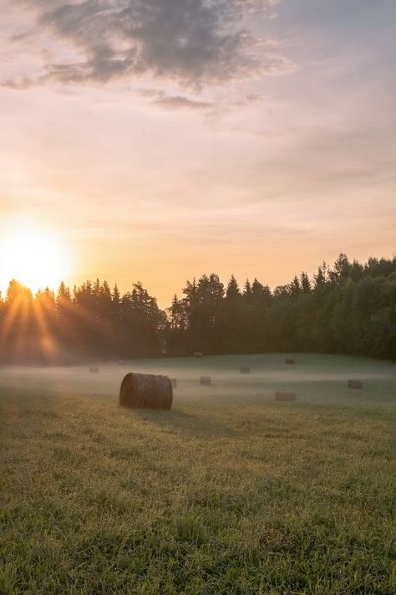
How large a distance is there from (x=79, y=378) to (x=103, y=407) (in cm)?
2267

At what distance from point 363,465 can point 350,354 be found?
208 feet

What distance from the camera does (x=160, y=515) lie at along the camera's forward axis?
7078mm

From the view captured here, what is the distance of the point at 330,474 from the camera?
374 inches

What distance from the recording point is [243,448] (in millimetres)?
11641

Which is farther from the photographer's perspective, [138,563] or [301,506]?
[301,506]

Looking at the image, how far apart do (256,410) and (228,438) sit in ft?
20.0

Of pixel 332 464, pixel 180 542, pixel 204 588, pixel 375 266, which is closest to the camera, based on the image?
pixel 204 588

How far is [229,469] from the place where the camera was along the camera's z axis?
959cm

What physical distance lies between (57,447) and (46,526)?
4.69 metres

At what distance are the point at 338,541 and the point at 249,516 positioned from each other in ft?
3.89

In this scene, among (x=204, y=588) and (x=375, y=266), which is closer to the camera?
(x=204, y=588)

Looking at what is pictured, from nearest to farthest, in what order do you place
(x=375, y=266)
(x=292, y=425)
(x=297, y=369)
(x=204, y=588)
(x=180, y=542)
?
(x=204, y=588) < (x=180, y=542) < (x=292, y=425) < (x=297, y=369) < (x=375, y=266)

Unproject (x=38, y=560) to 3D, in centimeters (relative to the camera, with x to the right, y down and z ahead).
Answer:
(-165, 272, 590)

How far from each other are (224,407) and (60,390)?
35.5 feet

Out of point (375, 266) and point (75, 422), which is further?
point (375, 266)

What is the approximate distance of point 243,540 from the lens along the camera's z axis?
6.39 meters

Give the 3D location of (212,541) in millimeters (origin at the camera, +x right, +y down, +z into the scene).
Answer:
(163, 2725, 6359)

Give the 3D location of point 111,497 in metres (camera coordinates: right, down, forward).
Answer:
(-1.19, 2.74, 7.80)

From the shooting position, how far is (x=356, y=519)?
7180mm

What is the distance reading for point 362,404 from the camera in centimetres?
2189

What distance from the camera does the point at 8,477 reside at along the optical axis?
8.94 m

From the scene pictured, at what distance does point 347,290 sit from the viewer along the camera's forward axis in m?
70.9
